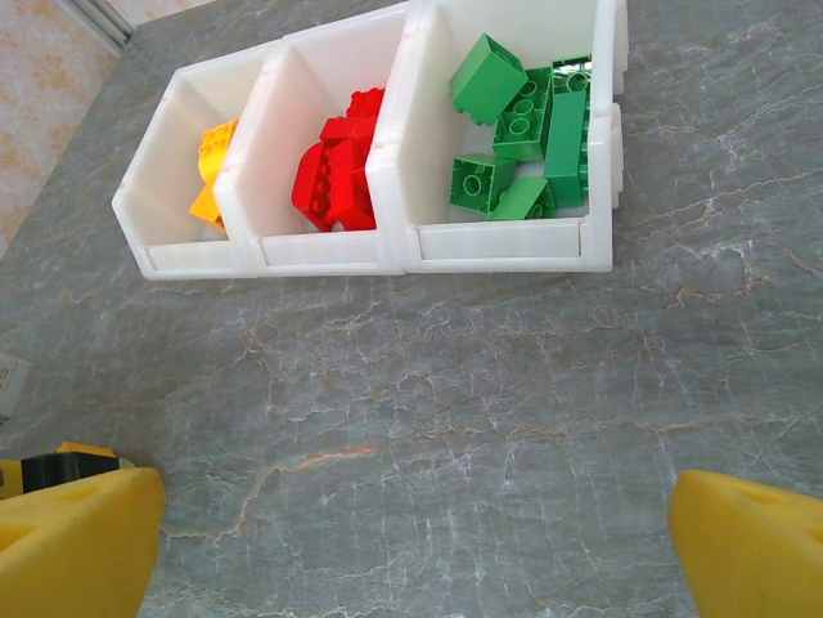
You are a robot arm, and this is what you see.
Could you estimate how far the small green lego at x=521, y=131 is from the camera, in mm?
324 mm from the camera.

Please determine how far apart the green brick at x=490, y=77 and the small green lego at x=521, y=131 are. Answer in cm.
Approximately 3.9 cm.

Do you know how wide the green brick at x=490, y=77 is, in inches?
Best guess: 1.6 in.

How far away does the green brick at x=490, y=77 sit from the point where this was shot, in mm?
Close to 310 mm.

